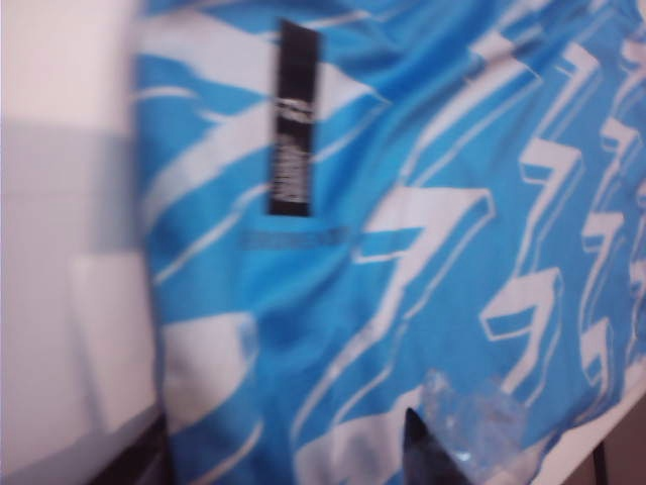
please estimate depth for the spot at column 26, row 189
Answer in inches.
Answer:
Roughly 3.4 in
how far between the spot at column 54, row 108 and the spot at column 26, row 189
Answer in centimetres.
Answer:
Roughly 1.7 cm
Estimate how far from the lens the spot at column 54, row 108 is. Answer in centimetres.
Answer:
Roughly 8.9 cm
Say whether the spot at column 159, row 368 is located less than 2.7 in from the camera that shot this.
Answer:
No
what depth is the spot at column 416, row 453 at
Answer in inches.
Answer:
Roughly 3.3 in
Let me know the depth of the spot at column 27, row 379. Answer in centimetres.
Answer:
Roughly 8.6 cm
